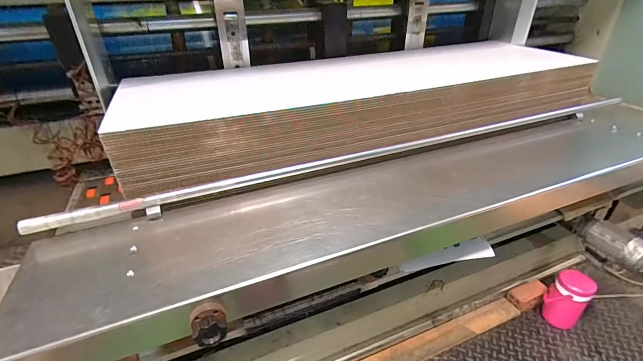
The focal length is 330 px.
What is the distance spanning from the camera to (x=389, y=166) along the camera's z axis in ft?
3.380

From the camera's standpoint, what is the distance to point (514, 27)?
5.331 feet

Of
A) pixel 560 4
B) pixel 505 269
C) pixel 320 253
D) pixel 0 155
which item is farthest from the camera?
pixel 560 4

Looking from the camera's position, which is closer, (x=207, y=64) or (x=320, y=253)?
(x=320, y=253)

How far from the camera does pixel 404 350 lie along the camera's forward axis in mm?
1266

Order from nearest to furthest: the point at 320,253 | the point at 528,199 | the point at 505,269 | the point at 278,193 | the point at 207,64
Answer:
the point at 320,253, the point at 278,193, the point at 528,199, the point at 505,269, the point at 207,64

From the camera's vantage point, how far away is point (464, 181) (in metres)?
0.931

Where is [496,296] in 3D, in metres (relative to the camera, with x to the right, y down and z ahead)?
(0.771, 0.512, 1.449)

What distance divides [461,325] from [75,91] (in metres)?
1.653

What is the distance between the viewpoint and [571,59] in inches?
49.45

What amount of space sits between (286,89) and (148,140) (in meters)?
0.522

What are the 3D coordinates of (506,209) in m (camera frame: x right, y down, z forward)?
(0.572, 0.091, 1.017)

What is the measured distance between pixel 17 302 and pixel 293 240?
20.01 inches

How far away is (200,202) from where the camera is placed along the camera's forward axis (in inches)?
34.40

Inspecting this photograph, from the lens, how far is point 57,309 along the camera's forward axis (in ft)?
1.918

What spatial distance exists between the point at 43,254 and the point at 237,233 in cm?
41.1

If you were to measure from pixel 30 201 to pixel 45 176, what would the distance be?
16.8 centimetres

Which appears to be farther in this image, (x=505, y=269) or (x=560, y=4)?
(x=560, y=4)

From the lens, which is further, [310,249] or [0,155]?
[0,155]

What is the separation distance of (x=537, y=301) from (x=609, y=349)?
10.44 inches

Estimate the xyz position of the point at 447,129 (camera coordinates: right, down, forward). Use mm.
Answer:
(434, -176, 1126)

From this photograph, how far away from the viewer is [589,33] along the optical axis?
2.047m

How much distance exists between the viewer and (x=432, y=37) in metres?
2.062
